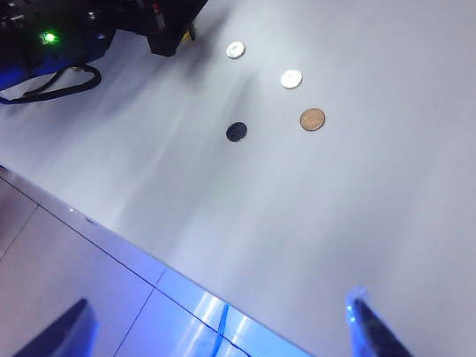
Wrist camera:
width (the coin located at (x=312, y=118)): 2.0 cm
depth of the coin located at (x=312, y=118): 32.0 cm
